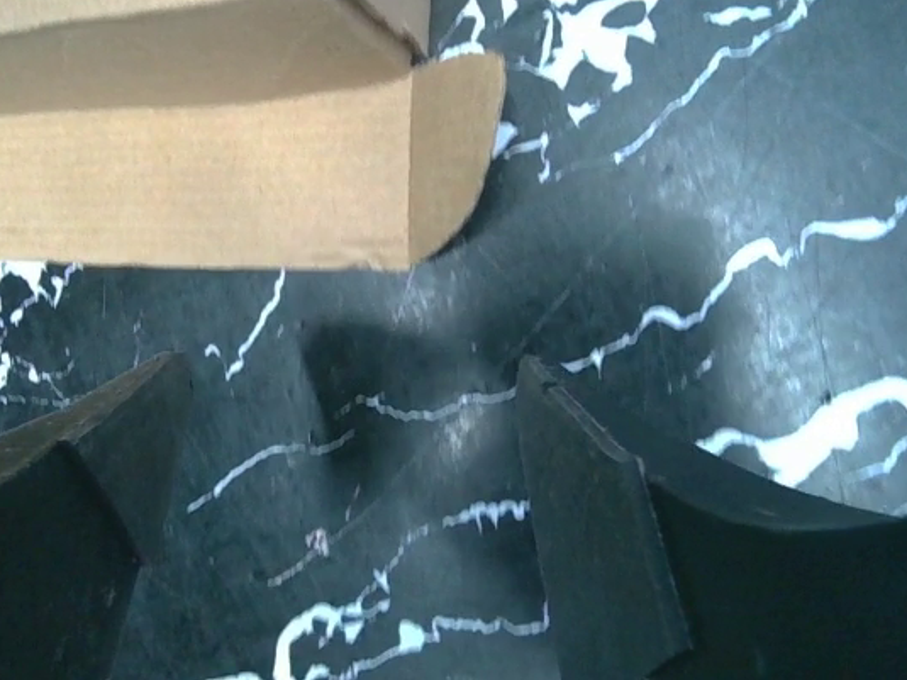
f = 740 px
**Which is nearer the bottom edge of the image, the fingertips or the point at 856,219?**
The fingertips

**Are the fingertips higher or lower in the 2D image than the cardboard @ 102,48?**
Lower

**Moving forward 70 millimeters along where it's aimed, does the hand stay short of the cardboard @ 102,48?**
No

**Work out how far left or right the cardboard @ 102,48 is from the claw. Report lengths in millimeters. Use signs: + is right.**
-53

